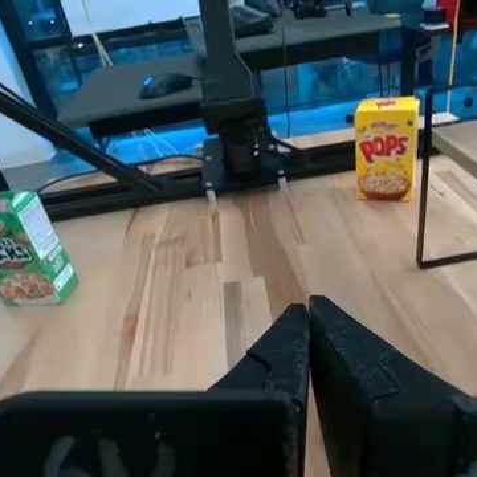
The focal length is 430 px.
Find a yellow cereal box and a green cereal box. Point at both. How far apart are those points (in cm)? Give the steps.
Yellow cereal box: at (386, 114), depth ≈ 50.6 cm
Green cereal box: at (3, 224), depth ≈ 40.9 cm
Difference in the image plane ≈ 41.6 cm
Depth difference = 50.6 - 40.9 = 9.7 cm
Distance = sqrt(difference in the image plane^2 + depth difference^2) = sqrt(41.6^2 + 9.7^2) = 42.7 cm
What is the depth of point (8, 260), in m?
0.44
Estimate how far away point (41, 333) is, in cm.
43.4
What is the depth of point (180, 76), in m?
0.98
